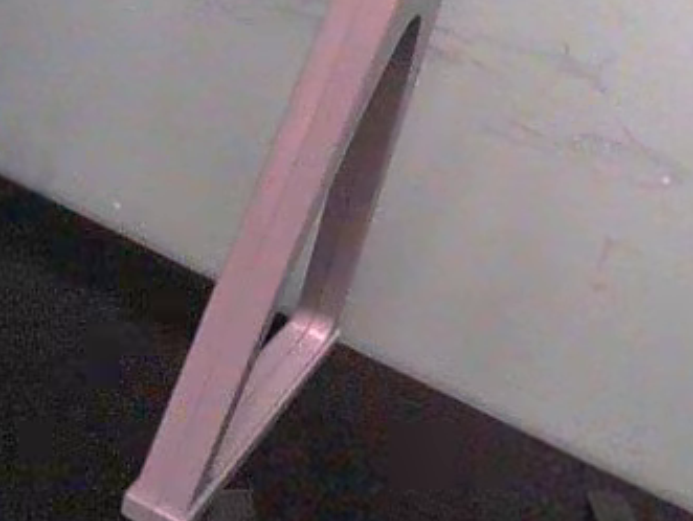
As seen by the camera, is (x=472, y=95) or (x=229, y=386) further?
(x=472, y=95)

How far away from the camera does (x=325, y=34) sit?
0.260 meters

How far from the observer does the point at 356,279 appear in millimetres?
439

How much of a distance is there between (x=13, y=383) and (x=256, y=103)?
0.182m

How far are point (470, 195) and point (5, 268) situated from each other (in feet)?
0.756

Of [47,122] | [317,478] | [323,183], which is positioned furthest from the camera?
[47,122]

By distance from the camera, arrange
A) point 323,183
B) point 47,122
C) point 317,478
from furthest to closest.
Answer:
point 47,122, point 317,478, point 323,183

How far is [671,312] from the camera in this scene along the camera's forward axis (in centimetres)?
39.4

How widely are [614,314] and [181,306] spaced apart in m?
0.220

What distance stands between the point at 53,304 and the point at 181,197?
98 millimetres

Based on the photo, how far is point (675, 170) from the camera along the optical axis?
372 mm

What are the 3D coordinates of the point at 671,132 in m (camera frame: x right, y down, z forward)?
(0.148, -0.058, 0.368)

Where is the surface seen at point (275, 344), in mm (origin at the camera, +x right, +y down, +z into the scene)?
(-34, 40, 400)

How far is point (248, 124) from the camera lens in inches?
17.14

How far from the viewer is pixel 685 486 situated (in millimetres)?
420

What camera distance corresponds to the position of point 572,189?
1.280ft

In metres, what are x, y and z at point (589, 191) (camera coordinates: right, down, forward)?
(0.116, -0.033, 0.388)

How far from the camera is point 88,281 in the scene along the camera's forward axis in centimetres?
42.3

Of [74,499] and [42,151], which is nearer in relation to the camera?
[74,499]

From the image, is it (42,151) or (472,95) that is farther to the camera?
(42,151)

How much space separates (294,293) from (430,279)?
0.255 ft

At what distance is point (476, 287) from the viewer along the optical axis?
421 millimetres

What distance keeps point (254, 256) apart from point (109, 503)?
11.2cm
